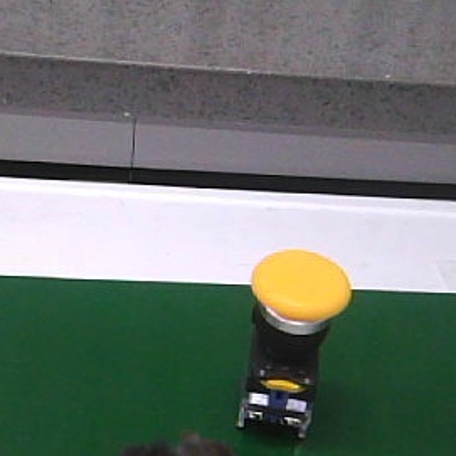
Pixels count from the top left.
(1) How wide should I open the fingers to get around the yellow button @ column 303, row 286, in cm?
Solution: roughly 3.8 centimeters
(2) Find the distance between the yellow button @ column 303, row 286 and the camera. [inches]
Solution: roughly 12.5 inches
